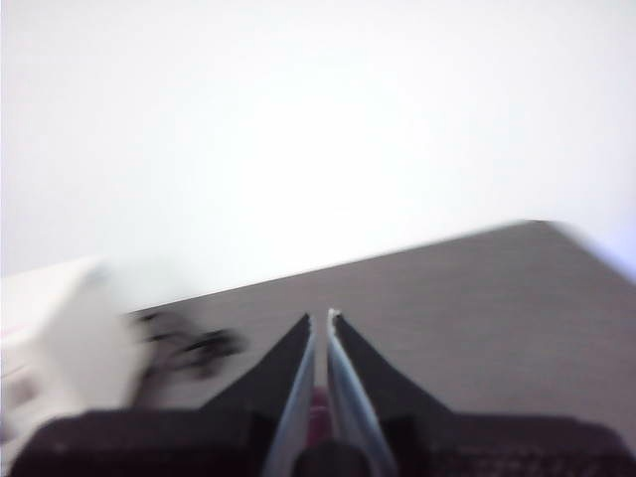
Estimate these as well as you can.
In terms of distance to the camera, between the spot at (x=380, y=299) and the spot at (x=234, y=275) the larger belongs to the spot at (x=234, y=275).
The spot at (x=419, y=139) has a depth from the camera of 30.6 in.
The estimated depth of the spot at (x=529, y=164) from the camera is 32.0 in.
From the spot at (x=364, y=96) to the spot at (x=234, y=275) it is 16.1 in.
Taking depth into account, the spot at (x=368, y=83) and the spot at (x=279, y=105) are 5.9 in apart.
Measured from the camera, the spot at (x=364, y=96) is 29.2 in away.
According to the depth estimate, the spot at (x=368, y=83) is 28.9 in from the camera.
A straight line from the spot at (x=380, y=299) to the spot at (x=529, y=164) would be 14.6 in long.
